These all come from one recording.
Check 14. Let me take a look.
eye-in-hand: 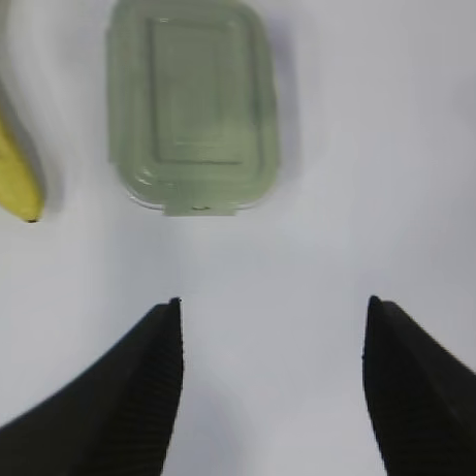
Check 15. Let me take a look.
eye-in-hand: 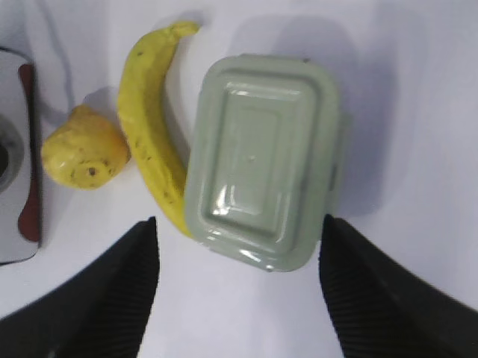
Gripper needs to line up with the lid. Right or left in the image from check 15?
Right.
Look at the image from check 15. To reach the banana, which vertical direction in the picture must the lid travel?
Up.
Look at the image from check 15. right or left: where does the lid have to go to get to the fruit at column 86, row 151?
Left.
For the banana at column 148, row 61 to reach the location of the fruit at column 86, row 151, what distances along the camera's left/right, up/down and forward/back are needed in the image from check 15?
Left by 2.1 in, down by 3.1 in, back by 0.0 in.
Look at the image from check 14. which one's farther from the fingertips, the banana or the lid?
The banana.
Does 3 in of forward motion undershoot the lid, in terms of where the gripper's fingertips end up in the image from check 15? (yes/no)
Yes.
